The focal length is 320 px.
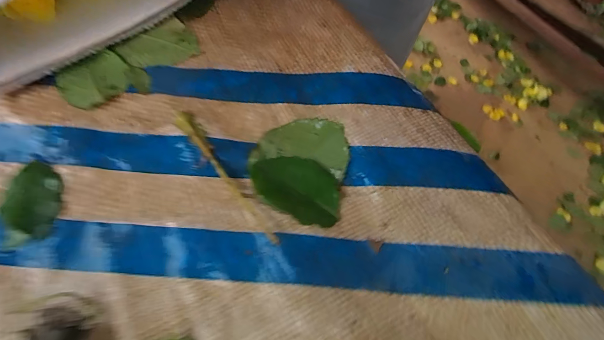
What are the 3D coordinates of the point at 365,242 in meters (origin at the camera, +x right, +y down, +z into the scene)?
(0.028, 0.032, 0.138)

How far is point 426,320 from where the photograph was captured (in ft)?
0.416

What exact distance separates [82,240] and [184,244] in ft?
0.146

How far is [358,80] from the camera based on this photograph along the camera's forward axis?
0.565 feet

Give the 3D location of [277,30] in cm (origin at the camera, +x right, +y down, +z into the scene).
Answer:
(-1.5, -8.3, 19.0)

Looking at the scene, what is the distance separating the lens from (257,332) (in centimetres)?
12.3

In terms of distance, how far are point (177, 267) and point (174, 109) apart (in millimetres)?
80

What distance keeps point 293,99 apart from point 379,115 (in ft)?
0.153

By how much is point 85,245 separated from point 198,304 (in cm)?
5.7

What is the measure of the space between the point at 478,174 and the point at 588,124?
1580 mm

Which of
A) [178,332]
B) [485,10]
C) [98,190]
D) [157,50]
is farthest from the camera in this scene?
[485,10]

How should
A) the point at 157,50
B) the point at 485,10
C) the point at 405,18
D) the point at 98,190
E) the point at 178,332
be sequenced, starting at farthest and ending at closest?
1. the point at 485,10
2. the point at 405,18
3. the point at 157,50
4. the point at 98,190
5. the point at 178,332

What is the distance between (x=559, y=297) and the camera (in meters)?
0.128

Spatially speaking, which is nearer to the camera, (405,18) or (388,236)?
(388,236)

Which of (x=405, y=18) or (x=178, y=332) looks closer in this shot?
(x=178, y=332)

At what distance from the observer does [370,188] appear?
14.8 centimetres

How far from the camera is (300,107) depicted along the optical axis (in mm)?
169

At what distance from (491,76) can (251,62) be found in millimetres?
1419

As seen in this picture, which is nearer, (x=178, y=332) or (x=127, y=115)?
(x=178, y=332)

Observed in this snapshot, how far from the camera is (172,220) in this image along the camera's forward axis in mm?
142

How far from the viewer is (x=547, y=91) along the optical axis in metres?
1.218

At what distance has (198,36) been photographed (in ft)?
0.624

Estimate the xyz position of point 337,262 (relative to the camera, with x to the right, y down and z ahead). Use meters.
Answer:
(0.015, 0.039, 0.134)
